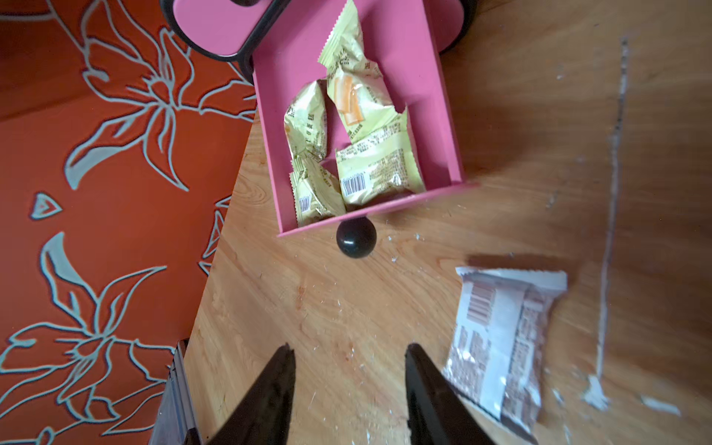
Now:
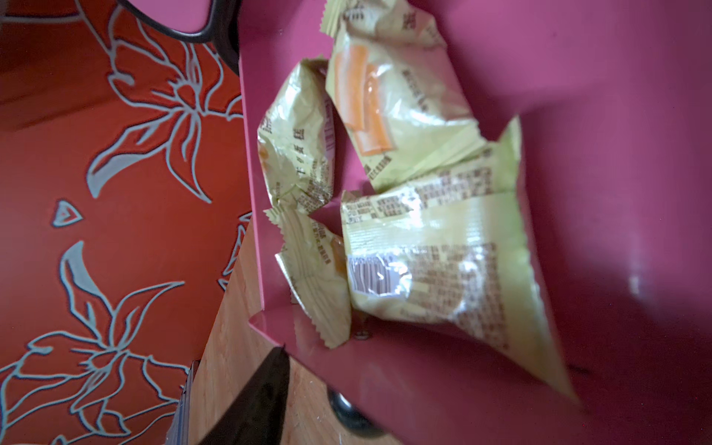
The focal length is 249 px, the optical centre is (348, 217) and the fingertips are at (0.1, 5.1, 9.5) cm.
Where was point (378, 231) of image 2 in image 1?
[357, 160]
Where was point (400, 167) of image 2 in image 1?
[366, 129]
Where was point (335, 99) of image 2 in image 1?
[333, 98]
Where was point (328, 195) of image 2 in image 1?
[324, 154]
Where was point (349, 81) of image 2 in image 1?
[343, 90]
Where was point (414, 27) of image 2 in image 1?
[369, 68]
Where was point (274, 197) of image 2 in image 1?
[294, 154]
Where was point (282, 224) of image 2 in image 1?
[305, 164]
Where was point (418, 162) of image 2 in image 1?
[374, 126]
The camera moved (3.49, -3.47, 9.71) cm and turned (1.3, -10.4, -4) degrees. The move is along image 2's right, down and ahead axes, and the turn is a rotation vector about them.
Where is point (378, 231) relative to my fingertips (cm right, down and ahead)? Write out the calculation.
Match in image 1: (357, 160)
Lens distortion: small, but non-square pixels can throw off triangulation
Depth ≈ 8.6 cm
Right of the camera = (x - centre x) × depth / focal length = (378 - 348) × 8.6 / 249 = 1.0 cm
Down from the camera = (y - centre y) × depth / focal length = (231 - 217) × 8.6 / 249 = 0.5 cm
Offset = (right, down, depth) - fingertips = (1.0, 0.5, 8.6) - (0.1, 5.1, 9.5) = (0.9, -4.6, -0.9) cm
Would the fingertips close on that exact spot? no
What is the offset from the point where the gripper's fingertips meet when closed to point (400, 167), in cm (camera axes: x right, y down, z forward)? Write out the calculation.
Match in image 1: (366, 129)
Lens distortion: small, but non-square pixels can throw off triangulation
Depth ≈ 8.1 cm
Right of the camera = (x - centre x) × depth / focal length = (400 - 348) × 8.1 / 249 = 1.7 cm
Down from the camera = (y - centre y) × depth / focal length = (167 - 217) × 8.1 / 249 = -1.6 cm
Offset = (right, down, depth) - fingertips = (1.7, -1.6, 8.1) - (0.1, 5.1, 9.5) = (1.6, -6.7, -1.4) cm
Would the fingertips close on that exact spot? no
